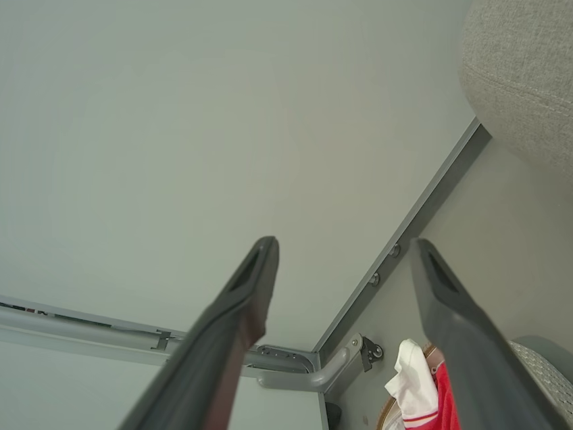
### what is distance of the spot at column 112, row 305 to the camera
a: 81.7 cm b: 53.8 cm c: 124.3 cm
a: 81.7 cm

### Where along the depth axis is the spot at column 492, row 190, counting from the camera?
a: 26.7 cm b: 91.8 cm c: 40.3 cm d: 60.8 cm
d: 60.8 cm

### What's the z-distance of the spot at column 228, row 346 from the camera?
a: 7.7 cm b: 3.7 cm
a: 7.7 cm

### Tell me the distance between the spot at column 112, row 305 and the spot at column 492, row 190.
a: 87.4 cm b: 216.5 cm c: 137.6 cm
a: 87.4 cm

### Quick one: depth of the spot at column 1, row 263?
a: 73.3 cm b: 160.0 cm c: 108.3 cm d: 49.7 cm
a: 73.3 cm

